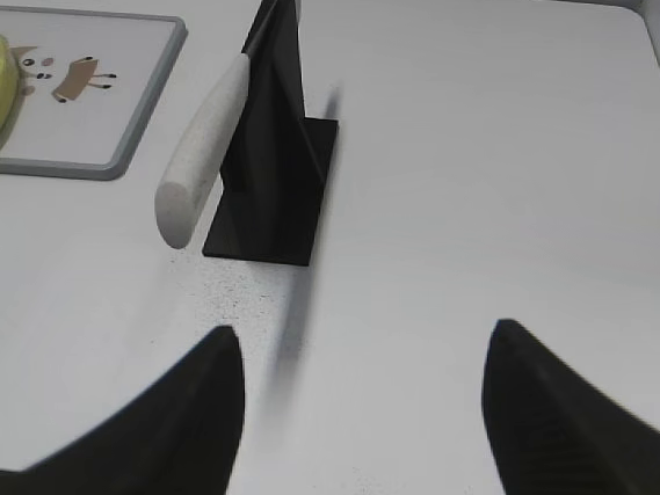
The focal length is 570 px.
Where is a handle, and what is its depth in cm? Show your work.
Location: (183, 188)
Opposite edges: (181, 138), (223, 157)
Span in pixels = sqrt((223 - 181)^2 + (157 - 138)^2) = 46 px
Actual span: about 2.2 cm
Depth = focal length * actual span / span in pixels = 570 * 2.2 / 46 = 27.3 cm
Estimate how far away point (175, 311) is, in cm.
38.7
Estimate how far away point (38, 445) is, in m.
0.33
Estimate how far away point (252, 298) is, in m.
0.39
